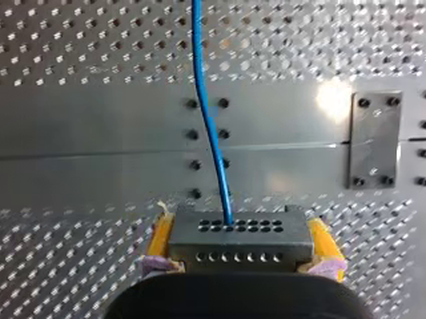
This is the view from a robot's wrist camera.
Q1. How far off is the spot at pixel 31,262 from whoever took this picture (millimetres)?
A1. 416 mm

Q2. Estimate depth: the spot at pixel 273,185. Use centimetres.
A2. 41.1 cm

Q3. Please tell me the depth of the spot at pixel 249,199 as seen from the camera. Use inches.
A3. 16.2 in

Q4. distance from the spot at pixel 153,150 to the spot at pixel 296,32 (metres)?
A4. 0.179 m

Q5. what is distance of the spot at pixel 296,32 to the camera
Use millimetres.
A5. 382 mm

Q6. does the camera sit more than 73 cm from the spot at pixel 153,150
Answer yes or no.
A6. no

